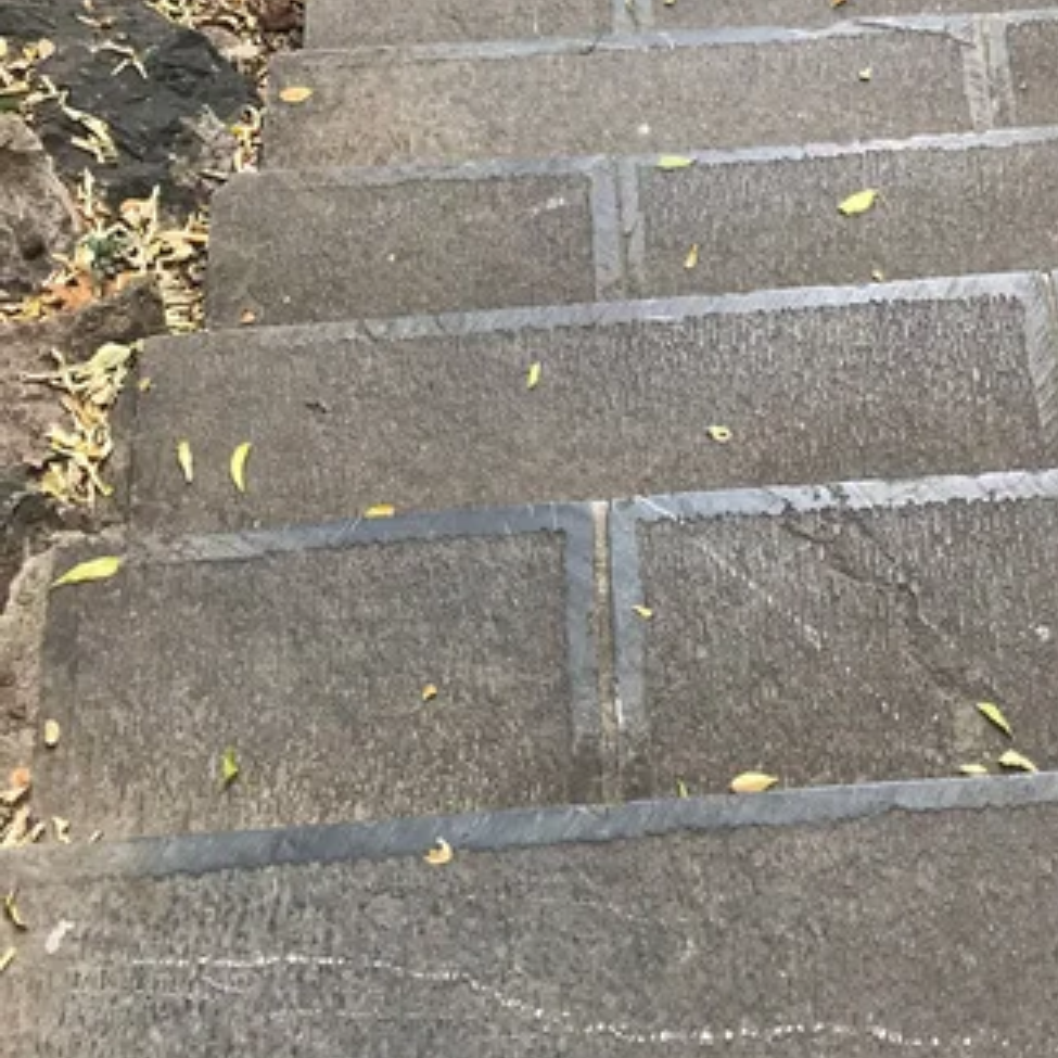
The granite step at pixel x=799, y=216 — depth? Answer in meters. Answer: I'd estimate 2.746 meters.
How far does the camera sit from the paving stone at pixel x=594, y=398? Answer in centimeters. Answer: Estimated at 245.7 centimeters.
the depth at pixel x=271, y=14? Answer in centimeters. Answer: About 341.0 centimeters from the camera.
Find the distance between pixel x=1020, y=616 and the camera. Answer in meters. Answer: 2.208 meters.
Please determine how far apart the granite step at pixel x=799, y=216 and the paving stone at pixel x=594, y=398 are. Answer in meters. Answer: roughly 0.442 meters
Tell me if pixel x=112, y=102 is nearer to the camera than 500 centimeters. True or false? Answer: true
